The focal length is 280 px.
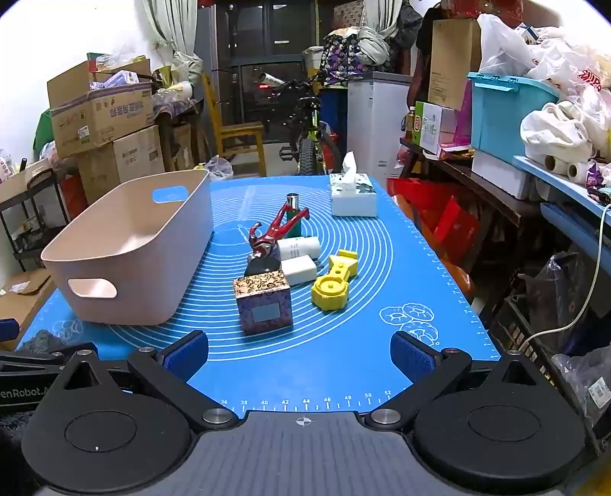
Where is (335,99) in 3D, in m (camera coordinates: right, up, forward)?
(0.246, 1.339, 1.954)

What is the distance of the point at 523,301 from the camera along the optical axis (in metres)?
0.57

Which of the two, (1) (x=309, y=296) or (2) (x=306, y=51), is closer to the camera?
(1) (x=309, y=296)

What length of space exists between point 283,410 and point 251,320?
10.7 cm

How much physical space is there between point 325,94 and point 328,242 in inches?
77.84

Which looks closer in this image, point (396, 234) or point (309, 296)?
point (309, 296)

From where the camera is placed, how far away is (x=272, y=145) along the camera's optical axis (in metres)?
3.01

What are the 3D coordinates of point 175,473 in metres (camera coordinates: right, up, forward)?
(-0.023, -0.037, 0.038)

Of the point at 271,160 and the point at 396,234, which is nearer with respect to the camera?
the point at 396,234

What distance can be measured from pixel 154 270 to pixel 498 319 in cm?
75.4

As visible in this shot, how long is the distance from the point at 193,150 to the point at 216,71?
938mm

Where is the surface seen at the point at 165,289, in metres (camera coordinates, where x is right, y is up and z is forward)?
(-0.162, -0.023, 0.307)

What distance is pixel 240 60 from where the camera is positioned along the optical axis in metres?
2.54

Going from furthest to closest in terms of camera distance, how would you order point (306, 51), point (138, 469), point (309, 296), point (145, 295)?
point (306, 51), point (309, 296), point (145, 295), point (138, 469)

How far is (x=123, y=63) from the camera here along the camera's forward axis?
3.967 feet

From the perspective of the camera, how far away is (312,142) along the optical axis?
107.4 centimetres

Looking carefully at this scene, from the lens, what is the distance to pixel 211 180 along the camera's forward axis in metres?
1.88

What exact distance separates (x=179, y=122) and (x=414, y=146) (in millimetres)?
1388

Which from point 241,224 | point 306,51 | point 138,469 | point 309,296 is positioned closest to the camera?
point 138,469

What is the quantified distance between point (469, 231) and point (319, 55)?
91.36 inches

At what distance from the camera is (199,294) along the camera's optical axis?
37.2cm

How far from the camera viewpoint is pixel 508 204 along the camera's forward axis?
2.002 feet

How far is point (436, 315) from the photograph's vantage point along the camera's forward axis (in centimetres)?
32.9
